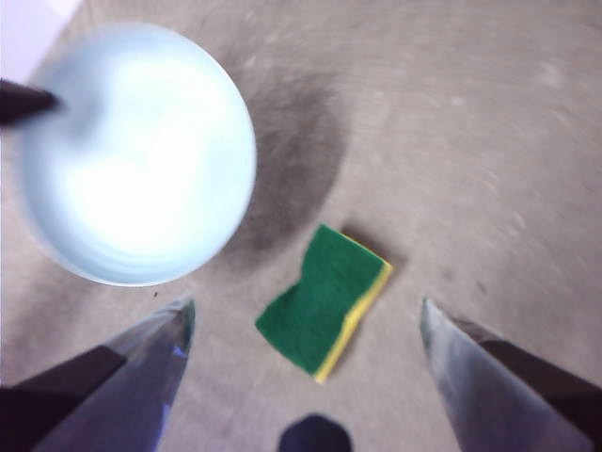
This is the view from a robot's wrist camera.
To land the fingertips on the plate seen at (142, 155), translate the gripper 12.3 cm left, 0.5 cm up and 20.0 cm forward.
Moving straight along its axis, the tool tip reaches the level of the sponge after 15.6 cm.
